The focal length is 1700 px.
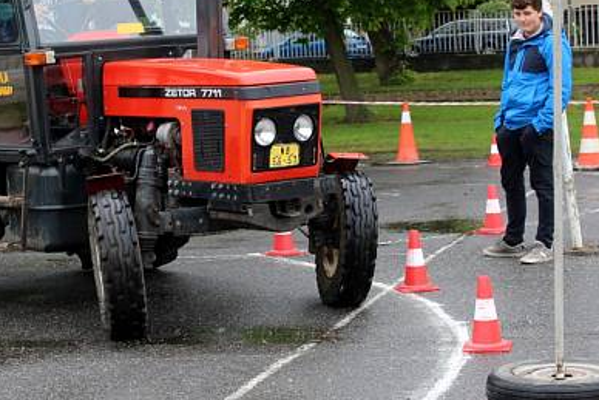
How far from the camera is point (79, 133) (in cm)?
1109

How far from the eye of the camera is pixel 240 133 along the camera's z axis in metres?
10.1

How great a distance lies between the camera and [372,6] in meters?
30.0

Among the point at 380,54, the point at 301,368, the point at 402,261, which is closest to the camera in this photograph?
the point at 301,368

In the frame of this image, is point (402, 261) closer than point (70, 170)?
No

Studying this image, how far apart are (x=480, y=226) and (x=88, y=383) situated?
6667 mm

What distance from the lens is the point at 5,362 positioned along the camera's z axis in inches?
388

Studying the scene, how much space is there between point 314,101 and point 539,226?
3201 millimetres

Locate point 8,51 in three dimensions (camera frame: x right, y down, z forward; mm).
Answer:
(-1931, -984, 11189)

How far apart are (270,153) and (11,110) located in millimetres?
2046

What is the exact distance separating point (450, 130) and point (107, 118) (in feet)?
55.2

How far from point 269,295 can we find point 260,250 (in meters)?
2.38

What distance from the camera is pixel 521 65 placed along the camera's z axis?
1291cm

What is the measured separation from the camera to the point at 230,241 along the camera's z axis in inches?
590

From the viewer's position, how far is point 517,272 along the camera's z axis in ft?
40.6

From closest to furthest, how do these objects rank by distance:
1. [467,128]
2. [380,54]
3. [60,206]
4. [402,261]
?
[60,206] → [402,261] → [467,128] → [380,54]

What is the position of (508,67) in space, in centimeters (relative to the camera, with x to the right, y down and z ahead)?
(159, -101, 1306)

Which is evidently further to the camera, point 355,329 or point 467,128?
point 467,128

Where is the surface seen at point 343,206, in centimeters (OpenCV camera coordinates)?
(28, 4, 1078)

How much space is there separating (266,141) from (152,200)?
0.82m

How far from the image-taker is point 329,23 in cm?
3098

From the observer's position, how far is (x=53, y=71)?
11.0 m

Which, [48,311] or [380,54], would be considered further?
[380,54]
